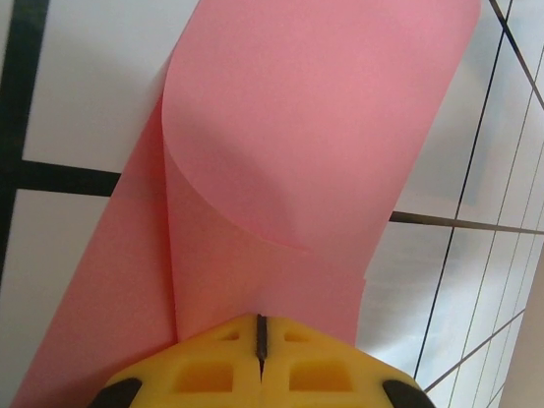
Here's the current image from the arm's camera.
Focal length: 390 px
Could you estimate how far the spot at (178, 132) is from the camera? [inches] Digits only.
2.7
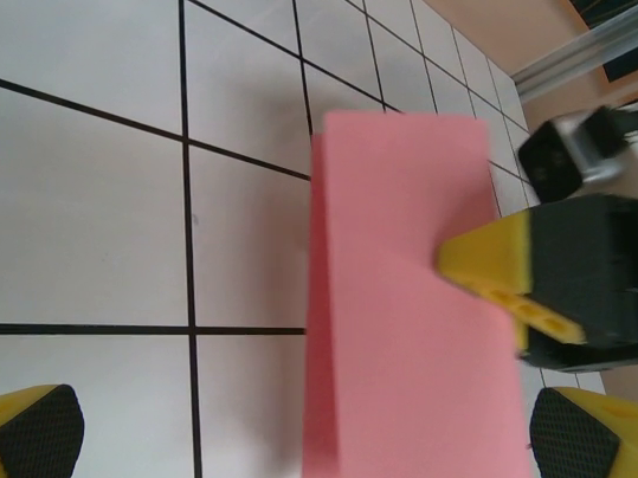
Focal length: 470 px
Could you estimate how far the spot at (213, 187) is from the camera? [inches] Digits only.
9.8
